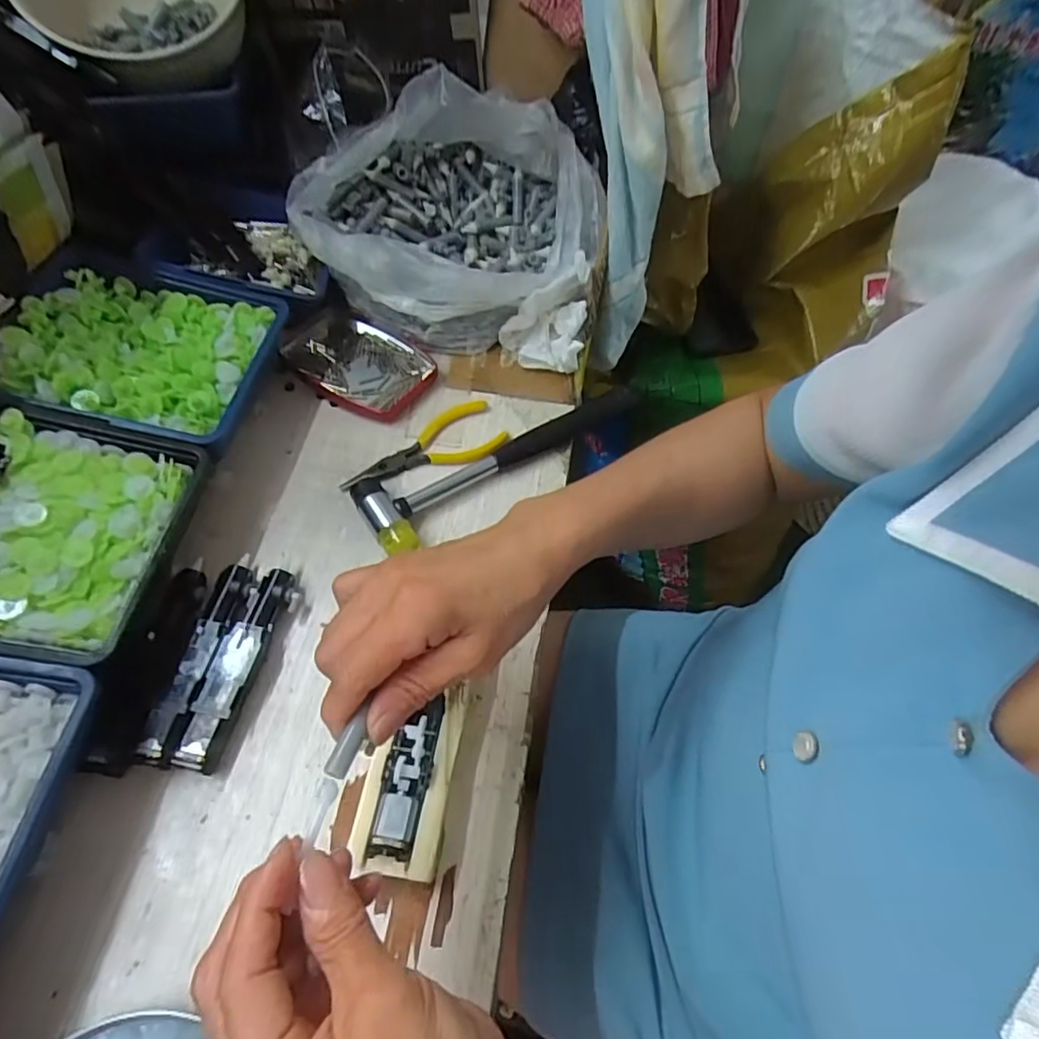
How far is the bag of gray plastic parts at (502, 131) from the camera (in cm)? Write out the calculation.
Edges: (350, 301), (568, 128)
True size across the view ≈ 23.3 cm
Apparent size = √((568 − 350)² + (301 − 128)²) = 278 px
Focal length ≈ 590 px
Distance = focal length × true size / apparent size = 590 × 23.3 / 278 = 49.4 cm
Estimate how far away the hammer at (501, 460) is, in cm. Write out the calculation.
Edges: (352, 501), (639, 398)
True size across the view ≈ 22.8 cm
Apparent size = √((639 − 352)² + (501 − 398)²) = 305 px
Distance = focal length × true size / apparent size = 590 × 22.8 / 305 = 44.1 cm
